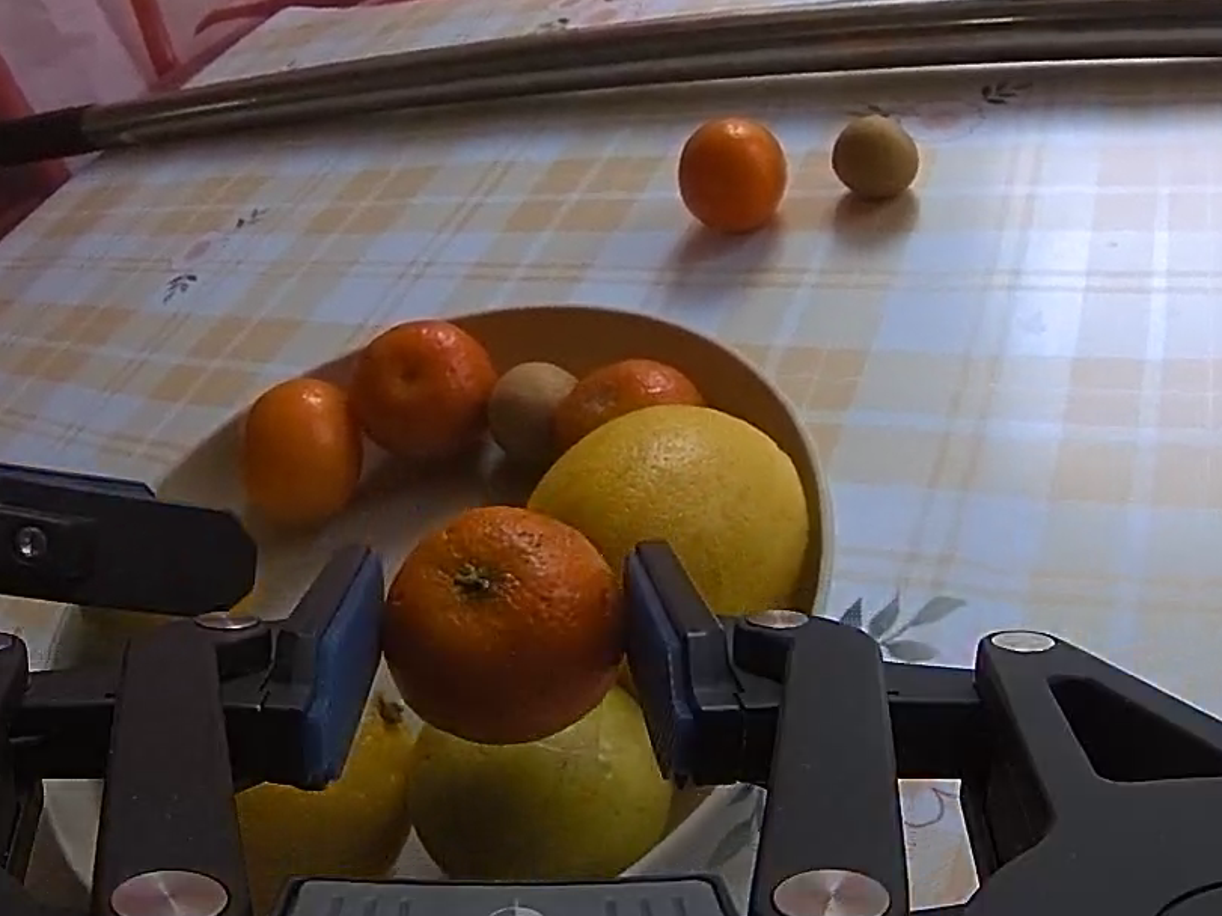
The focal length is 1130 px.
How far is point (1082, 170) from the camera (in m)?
0.320
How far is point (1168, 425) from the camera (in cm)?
23.2
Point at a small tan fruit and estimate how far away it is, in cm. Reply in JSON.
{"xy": [525, 406], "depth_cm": 29.1}
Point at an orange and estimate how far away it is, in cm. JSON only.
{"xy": [499, 636], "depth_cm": 12.6}
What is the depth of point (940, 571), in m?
0.230
